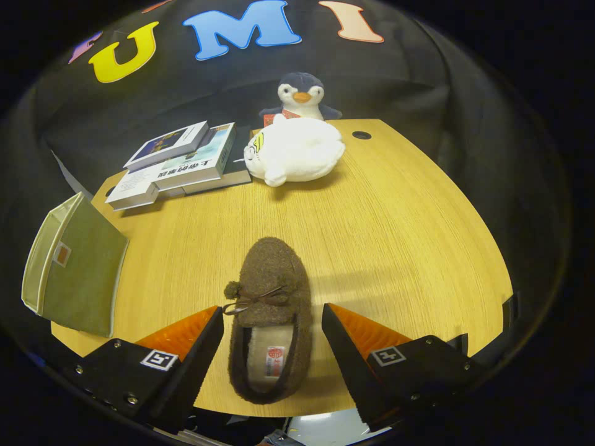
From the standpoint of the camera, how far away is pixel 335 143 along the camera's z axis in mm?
340

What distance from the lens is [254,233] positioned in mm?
335

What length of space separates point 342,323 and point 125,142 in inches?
38.69

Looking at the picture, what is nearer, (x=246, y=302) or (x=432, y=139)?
(x=246, y=302)

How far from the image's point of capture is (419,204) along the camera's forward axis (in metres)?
0.34

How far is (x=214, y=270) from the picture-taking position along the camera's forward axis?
29.7 centimetres

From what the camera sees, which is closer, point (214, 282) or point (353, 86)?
point (214, 282)

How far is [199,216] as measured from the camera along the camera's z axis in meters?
0.37

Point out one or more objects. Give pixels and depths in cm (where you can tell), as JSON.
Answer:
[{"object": "box", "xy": [77, 272]}, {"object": "penguin toy", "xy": [302, 93], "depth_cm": 34.2}, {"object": "shoe", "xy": [272, 310], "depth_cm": 18.3}, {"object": "white plush", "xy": [295, 151], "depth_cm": 33.5}]

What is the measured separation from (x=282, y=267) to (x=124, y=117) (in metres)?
0.88

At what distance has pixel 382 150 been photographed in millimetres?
454

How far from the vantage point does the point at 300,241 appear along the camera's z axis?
31.6 cm

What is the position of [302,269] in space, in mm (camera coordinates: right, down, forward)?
(7, 65, 243)

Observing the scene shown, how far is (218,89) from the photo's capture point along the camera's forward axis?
1.700ft

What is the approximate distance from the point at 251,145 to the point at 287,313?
356 mm

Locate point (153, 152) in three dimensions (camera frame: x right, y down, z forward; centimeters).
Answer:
(-37.3, -22.5, 41.1)

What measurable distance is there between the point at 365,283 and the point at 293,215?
0.569 feet

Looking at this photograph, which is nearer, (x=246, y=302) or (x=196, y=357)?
(x=196, y=357)
